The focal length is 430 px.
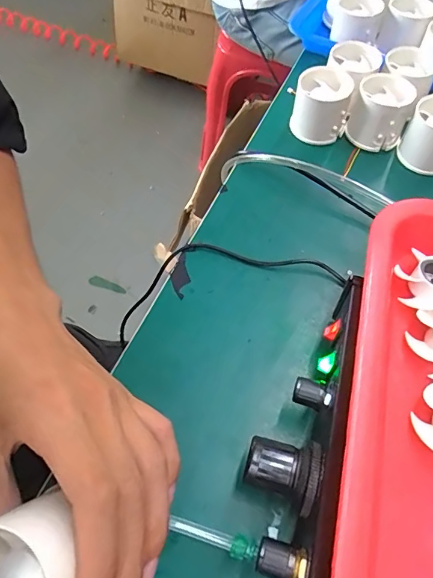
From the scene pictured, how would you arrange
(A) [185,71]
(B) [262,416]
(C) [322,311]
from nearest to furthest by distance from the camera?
(B) [262,416] → (C) [322,311] → (A) [185,71]

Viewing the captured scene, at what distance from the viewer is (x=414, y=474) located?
0.704 feet

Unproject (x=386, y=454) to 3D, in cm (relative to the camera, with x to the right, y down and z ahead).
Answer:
(8.5, 8.1, 21.8)

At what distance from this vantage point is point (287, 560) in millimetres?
213

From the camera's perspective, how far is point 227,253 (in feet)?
1.172

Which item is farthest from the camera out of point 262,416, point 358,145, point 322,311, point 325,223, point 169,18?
point 169,18

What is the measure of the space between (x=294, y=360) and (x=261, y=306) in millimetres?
48

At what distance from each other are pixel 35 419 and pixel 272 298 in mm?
198

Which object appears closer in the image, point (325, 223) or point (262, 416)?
point (262, 416)

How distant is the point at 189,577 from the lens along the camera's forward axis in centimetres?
25.3

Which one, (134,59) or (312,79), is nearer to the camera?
(312,79)

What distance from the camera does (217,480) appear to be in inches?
11.16

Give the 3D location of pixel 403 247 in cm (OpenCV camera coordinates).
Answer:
(11.7, -2.7, 26.3)

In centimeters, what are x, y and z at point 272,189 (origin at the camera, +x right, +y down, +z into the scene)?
(5.4, -9.5, 40.3)

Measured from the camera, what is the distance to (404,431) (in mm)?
223

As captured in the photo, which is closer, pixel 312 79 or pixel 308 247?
pixel 308 247

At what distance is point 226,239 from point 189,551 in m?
0.218

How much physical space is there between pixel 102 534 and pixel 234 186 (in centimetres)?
30.3

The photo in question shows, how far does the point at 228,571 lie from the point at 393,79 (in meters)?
0.420

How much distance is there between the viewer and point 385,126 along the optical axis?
39.1 cm

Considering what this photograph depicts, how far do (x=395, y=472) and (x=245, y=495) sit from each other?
3.98 inches

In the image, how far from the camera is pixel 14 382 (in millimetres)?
198

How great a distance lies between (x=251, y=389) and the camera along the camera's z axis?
0.302 m
